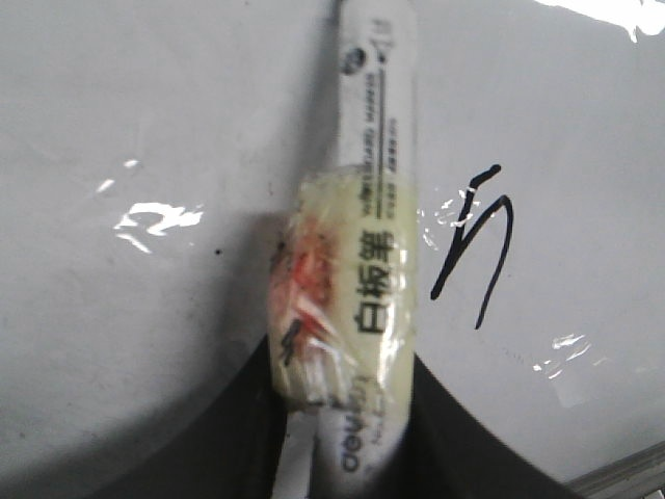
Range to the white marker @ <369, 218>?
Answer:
7.8 centimeters
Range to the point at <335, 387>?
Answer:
7.6 centimeters
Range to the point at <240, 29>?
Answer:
9.6 centimeters
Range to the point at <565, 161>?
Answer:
15.5 centimeters
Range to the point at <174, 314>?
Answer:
10.3 centimeters
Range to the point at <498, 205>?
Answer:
14.8 centimeters
